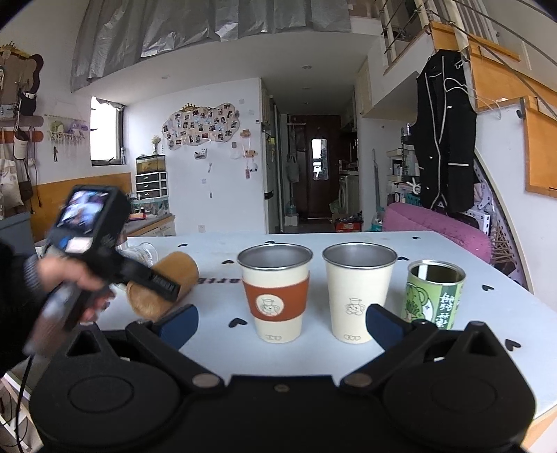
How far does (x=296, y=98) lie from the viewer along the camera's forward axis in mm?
3098

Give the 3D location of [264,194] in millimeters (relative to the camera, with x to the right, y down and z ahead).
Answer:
(-202, -479, 2570)

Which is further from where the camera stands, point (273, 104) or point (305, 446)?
point (273, 104)

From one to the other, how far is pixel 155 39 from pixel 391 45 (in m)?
1.65

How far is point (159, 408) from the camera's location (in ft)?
0.14

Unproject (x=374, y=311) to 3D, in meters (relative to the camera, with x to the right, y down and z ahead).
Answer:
(0.042, 0.033, 0.113)

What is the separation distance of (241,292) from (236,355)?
157mm

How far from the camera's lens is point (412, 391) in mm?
47

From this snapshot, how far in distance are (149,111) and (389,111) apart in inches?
98.32

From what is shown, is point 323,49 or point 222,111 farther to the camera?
point 222,111

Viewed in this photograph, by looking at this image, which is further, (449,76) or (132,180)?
(132,180)

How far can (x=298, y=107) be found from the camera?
3.58 metres

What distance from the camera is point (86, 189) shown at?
0.21 metres

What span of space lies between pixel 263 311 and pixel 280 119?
13.427 ft

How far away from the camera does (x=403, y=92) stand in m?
1.29

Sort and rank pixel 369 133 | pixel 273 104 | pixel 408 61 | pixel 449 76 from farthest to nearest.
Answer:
pixel 273 104 → pixel 369 133 → pixel 408 61 → pixel 449 76

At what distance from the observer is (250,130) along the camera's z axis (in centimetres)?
240.6

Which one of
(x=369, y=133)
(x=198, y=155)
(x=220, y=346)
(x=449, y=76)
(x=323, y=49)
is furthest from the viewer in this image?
(x=198, y=155)

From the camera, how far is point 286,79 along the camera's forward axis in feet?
7.71

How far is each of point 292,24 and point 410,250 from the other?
164.1cm

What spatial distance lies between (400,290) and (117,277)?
395 mm

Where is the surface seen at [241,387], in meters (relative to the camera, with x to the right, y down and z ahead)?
(-0.010, 0.034, 0.054)

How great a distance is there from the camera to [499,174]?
54.5cm
